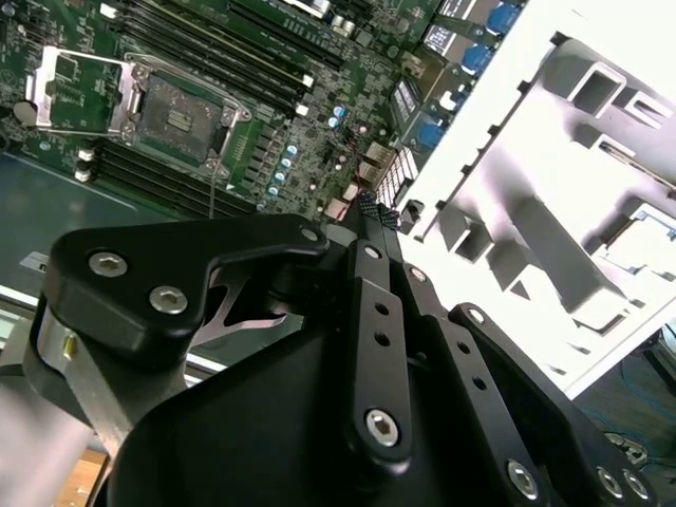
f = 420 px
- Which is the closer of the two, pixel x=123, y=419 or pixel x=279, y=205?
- That would be pixel x=123, y=419.
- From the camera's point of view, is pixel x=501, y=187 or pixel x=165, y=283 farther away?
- I think pixel x=501, y=187.
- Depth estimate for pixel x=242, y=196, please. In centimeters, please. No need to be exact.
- Pixel x=242, y=196 sits about 37 cm away.
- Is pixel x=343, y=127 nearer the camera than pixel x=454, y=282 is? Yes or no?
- Yes
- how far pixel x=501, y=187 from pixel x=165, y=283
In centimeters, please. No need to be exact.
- My estimate is 36 cm.
